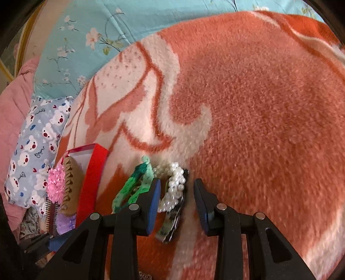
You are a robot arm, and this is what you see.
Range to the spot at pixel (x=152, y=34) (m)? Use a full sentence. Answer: The distance from the camera to the spot at pixel (x=152, y=34) is 0.200 metres.
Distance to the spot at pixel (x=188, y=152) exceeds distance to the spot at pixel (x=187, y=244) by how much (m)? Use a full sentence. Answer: The front-to-back separation from the spot at pixel (x=187, y=244) back to the spot at pixel (x=188, y=152) is 0.050 metres.
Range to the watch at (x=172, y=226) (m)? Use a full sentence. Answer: In this image, the depth of the watch at (x=172, y=226) is roughly 0.117 metres.
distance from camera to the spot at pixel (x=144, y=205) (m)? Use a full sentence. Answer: In this image, the depth of the spot at pixel (x=144, y=205) is roughly 0.083 metres.
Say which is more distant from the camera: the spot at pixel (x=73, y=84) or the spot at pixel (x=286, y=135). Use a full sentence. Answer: Of the spot at pixel (x=73, y=84) and the spot at pixel (x=286, y=135), the more remote from the camera is the spot at pixel (x=73, y=84).
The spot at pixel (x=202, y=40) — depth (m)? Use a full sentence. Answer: The camera is separated from the spot at pixel (x=202, y=40) by 0.181 metres.
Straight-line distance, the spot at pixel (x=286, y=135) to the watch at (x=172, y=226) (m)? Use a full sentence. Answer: The estimated distance from the watch at (x=172, y=226) to the spot at pixel (x=286, y=135) is 0.136 metres.
